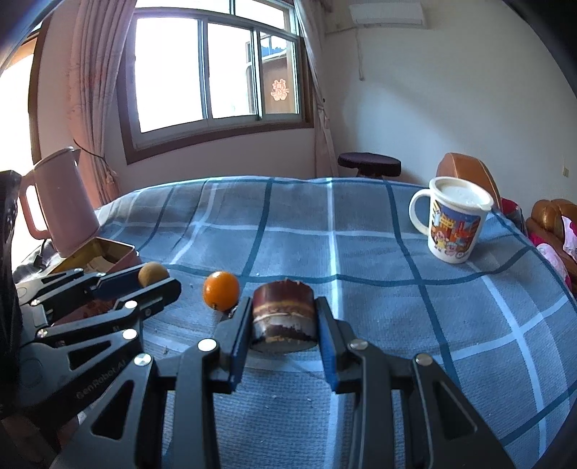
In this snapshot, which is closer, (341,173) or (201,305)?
(201,305)

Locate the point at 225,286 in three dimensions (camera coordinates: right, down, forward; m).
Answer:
(-0.052, 0.037, 0.200)

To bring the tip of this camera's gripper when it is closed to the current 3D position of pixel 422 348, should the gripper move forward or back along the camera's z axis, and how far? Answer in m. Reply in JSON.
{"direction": "forward", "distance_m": 0.020}

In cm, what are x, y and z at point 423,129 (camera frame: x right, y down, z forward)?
(143.5, -119.2, 166.2)

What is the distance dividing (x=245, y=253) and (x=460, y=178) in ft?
3.81

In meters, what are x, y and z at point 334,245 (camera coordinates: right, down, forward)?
(0.070, -0.002, 0.289)

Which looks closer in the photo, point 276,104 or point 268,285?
point 268,285

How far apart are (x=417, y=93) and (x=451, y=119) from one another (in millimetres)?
425

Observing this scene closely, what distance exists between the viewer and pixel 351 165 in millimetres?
1853

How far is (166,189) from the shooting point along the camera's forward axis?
0.41m

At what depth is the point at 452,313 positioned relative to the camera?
17.2cm

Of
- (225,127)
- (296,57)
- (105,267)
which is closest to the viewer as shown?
(105,267)

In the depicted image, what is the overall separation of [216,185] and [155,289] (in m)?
0.30

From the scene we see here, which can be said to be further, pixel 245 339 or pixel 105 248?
pixel 105 248

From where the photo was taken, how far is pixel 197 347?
0.240ft

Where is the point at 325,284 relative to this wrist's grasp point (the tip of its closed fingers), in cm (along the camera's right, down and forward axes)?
(4.5, 0.2, 9.5)

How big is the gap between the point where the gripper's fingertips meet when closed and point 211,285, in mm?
98

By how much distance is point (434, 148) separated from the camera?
1.69 m

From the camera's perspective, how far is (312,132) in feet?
7.03

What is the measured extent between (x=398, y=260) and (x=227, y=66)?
5.928 ft

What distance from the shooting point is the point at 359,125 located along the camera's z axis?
6.851ft

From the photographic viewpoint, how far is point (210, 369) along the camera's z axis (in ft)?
0.22

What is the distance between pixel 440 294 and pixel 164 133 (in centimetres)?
146.9

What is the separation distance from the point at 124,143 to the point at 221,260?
1.12 m

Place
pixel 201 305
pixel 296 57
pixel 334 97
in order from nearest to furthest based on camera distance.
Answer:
pixel 201 305, pixel 296 57, pixel 334 97

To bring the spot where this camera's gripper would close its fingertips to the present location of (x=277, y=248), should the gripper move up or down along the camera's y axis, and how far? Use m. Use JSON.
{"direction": "up", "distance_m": 0.035}

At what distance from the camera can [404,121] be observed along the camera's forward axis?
5.721ft
